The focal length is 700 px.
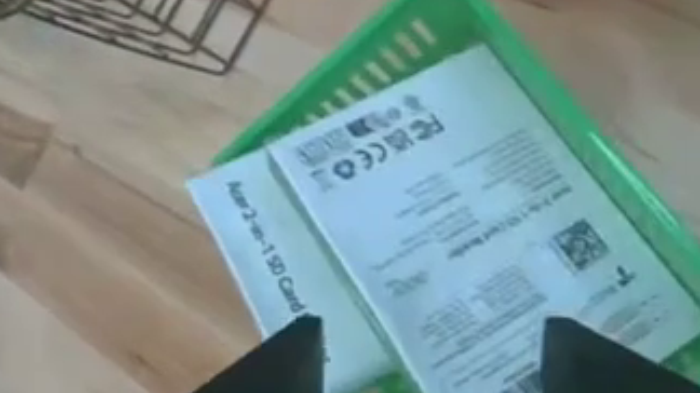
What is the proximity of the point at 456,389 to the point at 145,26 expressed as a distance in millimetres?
266

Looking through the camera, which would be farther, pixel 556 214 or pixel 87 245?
pixel 87 245

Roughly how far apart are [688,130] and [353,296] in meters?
0.130

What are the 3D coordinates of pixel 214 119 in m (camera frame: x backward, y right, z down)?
(-0.336, -0.064, -0.036)

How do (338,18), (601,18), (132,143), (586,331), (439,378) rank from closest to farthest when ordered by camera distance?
1. (586,331)
2. (439,378)
3. (601,18)
4. (338,18)
5. (132,143)

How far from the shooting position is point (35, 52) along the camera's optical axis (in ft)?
1.335

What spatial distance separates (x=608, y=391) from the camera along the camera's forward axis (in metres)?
0.081

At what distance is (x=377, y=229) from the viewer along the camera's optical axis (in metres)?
0.212

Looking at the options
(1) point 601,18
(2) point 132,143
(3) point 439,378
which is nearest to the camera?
(3) point 439,378

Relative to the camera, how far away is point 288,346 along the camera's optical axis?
0.092m

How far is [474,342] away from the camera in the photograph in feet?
0.647

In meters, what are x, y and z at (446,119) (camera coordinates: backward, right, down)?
(-0.227, 0.031, -0.025)

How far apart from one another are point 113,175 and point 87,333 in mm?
79

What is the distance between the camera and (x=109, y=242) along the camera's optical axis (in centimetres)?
35.2

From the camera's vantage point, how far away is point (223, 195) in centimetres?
23.7

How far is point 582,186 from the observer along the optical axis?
8.50 inches

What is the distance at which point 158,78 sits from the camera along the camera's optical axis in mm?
358

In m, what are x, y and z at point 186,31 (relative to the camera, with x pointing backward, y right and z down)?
(-0.357, -0.081, -0.082)

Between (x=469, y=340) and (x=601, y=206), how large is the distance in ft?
0.194

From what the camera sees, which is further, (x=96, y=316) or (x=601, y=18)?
(x=96, y=316)

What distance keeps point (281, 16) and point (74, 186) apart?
14.3 cm
